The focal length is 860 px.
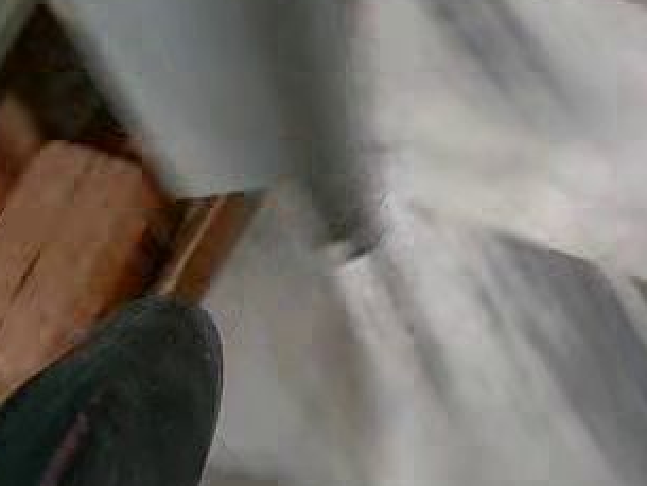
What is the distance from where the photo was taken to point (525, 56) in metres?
0.917

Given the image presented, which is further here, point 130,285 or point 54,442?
point 130,285

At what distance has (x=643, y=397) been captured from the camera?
74.5 cm

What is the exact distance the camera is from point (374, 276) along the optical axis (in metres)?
0.816

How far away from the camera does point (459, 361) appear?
2.540ft

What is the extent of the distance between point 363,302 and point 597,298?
22.0 cm

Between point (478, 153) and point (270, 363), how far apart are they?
298 millimetres

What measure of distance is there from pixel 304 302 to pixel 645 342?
0.319 metres

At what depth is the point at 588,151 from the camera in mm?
864

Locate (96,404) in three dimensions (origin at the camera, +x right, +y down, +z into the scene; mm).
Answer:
(-19, 13, 73)

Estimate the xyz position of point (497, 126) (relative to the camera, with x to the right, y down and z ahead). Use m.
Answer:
(0.179, -0.120, 0.883)

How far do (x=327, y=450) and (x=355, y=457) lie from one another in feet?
0.081

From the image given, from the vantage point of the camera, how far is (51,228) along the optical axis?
721 mm

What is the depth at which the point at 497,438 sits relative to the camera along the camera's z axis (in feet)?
2.431

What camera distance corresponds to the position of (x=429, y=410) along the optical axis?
29.79 inches

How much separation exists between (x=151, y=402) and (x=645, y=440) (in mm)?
729

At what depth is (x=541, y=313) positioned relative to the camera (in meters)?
0.790

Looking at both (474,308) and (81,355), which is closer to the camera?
(81,355)

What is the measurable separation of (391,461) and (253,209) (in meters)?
0.279

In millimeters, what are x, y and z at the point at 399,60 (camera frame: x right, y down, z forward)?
(83, -192, 926)

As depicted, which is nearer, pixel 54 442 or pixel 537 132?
pixel 54 442
